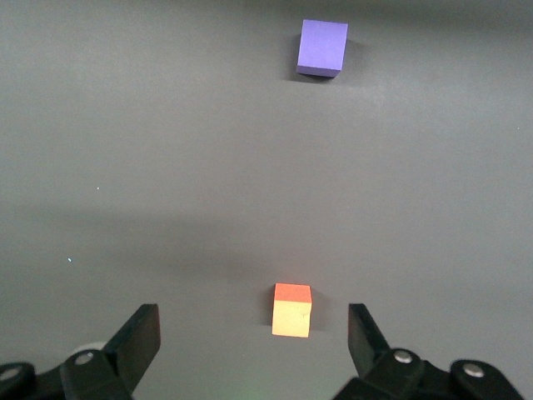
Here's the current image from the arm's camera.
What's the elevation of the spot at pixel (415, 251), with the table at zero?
approx. 0.0 cm

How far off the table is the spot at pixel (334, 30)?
approx. 5.8 cm

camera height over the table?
approx. 53.0 cm

